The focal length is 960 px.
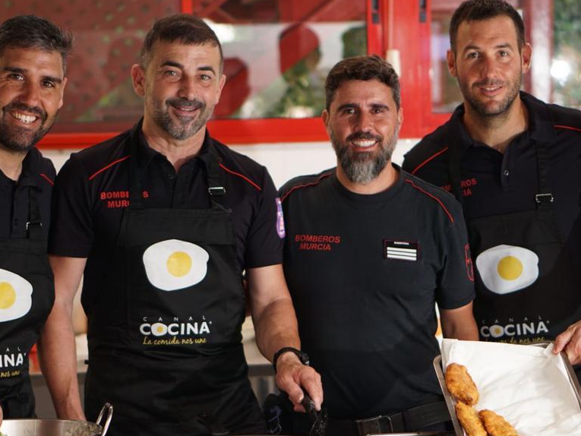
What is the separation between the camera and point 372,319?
2.59m

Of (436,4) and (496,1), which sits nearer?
(496,1)

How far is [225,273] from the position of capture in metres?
2.54

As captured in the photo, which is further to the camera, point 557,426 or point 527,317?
point 527,317

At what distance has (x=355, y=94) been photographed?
269 cm

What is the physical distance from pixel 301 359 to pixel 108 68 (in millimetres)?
2862

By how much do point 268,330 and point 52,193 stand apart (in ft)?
2.22

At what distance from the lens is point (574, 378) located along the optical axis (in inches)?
80.8

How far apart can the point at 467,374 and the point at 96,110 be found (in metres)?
3.10

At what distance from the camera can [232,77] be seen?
186 inches

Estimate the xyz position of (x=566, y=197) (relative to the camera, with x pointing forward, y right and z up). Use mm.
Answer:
(2773, 803, 59)

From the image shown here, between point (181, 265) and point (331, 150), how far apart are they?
87.8 inches

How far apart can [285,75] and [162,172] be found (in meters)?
2.25

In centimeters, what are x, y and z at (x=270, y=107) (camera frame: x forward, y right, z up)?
(472, -10, 54)

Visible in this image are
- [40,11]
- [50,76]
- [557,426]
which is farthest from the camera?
[40,11]

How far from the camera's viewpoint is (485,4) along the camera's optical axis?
2.83 metres

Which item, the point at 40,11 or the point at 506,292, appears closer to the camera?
the point at 506,292

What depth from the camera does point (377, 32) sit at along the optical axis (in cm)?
469

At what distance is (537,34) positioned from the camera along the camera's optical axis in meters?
4.80

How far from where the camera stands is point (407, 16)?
4691mm

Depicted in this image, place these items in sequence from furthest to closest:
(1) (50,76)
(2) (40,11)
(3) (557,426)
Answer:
(2) (40,11) > (1) (50,76) > (3) (557,426)

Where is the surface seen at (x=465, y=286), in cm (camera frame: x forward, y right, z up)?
(266, 49, -19)

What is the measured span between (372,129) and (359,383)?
0.70 meters
